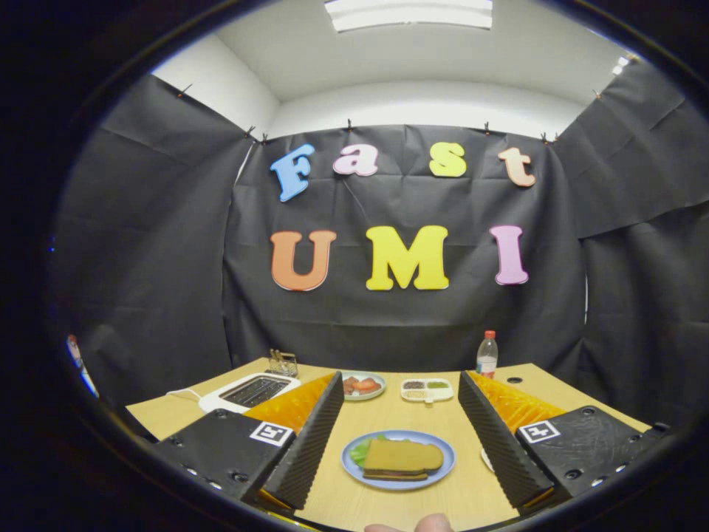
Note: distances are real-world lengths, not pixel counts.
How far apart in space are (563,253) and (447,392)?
90.0 centimetres

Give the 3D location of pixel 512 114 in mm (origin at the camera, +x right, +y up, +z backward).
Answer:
(930, 1163, -959)

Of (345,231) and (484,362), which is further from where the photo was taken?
(345,231)

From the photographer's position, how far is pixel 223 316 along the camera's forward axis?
102.2 centimetres

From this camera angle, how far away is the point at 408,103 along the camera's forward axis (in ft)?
3.781

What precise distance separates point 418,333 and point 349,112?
5.015 feet

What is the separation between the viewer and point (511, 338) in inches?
33.50

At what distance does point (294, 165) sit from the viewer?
1.158 m

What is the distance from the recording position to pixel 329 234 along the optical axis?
109.4cm

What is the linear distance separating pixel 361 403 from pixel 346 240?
764 millimetres

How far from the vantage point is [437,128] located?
1044 mm

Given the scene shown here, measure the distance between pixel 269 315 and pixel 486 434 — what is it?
1.098 meters

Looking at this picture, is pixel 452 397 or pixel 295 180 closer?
pixel 452 397

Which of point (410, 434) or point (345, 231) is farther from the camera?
point (345, 231)

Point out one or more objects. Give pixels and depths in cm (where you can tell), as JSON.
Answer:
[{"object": "light panel", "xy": [408, 13]}, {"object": "small round dish", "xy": [362, 386], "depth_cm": 66.9}, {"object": "small wire rack", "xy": [283, 363]}, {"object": "white divided tray", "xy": [427, 390], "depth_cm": 61.3}, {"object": "clear bottle", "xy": [487, 355]}, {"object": "blue plate", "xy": [445, 464]}]

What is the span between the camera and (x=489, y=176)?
96.3cm

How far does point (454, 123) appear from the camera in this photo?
3.416ft

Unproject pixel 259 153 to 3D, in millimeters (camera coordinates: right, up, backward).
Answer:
(-612, 753, -1182)
